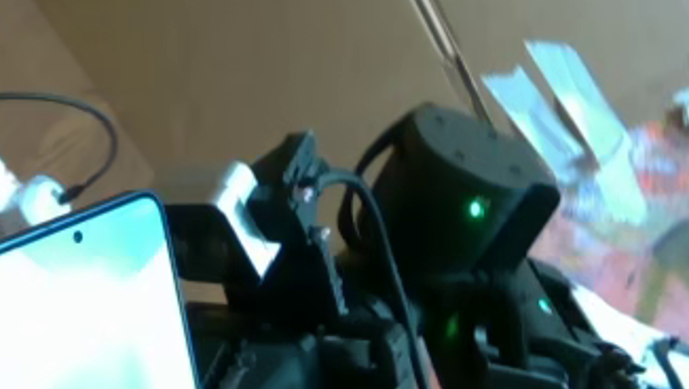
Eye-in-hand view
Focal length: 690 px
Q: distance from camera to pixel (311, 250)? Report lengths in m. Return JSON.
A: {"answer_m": 0.25}
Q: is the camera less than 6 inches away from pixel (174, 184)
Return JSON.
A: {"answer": false}
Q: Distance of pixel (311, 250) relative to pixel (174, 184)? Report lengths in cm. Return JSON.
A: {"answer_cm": 6}
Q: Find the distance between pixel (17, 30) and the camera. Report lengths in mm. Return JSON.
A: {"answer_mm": 759}
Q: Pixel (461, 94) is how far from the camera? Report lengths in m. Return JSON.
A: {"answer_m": 0.98}
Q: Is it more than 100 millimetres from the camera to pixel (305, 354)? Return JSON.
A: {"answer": true}
